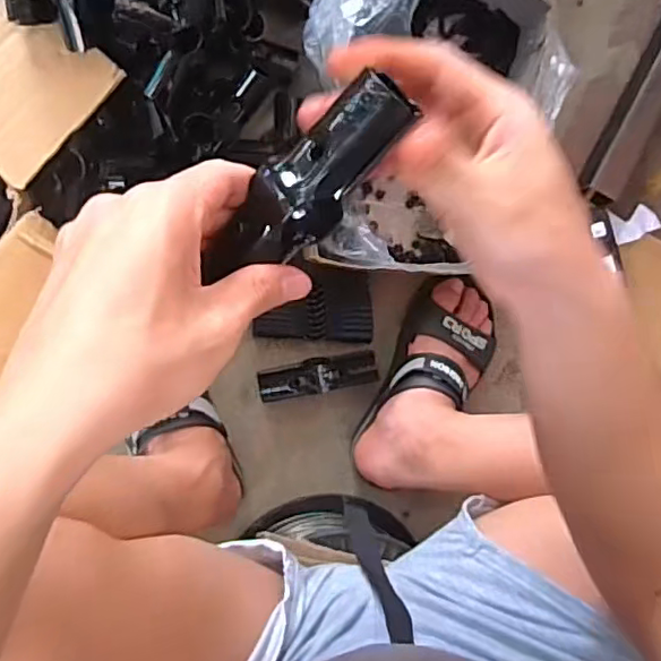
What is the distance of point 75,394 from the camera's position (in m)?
0.22

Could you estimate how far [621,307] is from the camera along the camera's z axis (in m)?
0.32

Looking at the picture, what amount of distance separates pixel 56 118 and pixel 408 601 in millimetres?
493

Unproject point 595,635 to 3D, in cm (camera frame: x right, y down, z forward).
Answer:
(19.0, 21.7, 48.4)

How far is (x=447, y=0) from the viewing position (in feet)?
2.32

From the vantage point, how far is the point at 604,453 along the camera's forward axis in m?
0.36

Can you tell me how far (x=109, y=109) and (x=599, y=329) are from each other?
50.3 cm

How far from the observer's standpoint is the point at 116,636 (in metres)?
0.38

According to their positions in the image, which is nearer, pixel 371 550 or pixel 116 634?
pixel 116 634

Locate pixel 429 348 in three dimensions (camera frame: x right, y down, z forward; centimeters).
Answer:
(10.6, 1.7, 70.4)

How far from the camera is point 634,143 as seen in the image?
0.75 metres

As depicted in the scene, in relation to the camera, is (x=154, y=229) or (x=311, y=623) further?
(x=311, y=623)

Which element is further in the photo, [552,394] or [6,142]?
[6,142]

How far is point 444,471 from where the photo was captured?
2.081 feet

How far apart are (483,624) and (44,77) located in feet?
1.86

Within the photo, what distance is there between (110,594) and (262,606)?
0.569 feet

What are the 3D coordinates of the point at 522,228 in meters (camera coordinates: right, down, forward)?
(0.083, -0.045, 0.282)

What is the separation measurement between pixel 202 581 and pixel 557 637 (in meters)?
0.26

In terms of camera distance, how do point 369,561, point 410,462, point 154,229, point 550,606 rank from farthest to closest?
point 410,462
point 369,561
point 550,606
point 154,229

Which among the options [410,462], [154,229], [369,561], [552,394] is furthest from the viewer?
[410,462]

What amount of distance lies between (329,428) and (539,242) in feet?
1.65

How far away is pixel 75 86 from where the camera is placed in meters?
0.54

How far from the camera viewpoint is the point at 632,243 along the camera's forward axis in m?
0.78
